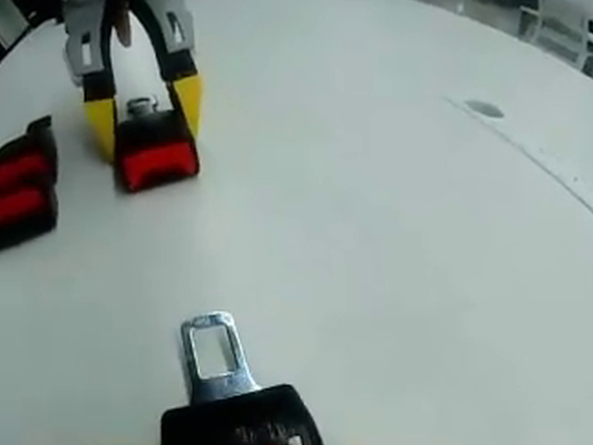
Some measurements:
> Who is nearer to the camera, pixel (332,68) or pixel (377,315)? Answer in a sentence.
I'd say pixel (377,315).
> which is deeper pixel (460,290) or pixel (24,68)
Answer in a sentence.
The more distant is pixel (24,68).
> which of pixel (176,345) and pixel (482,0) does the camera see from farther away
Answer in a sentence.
I think pixel (482,0).
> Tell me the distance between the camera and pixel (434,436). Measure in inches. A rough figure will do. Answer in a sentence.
Pixel (434,436) sits about 5 inches away.
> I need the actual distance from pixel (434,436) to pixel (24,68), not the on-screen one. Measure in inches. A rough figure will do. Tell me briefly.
~32 inches
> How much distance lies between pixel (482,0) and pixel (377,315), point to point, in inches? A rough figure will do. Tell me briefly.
approx 183 inches
